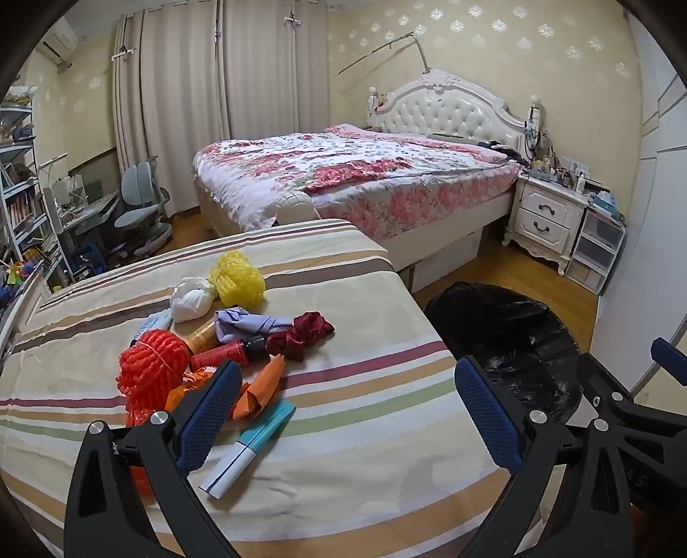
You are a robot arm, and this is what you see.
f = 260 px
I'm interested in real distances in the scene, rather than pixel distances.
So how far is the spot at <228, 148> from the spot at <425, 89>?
73.4 in.
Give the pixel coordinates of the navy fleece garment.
No navy fleece garment in view.
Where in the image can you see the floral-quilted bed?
<343, 171>
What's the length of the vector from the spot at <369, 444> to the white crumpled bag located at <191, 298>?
8.7 in.
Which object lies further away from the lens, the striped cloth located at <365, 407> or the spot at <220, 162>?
The spot at <220, 162>.
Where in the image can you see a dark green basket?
Dark green basket not found.
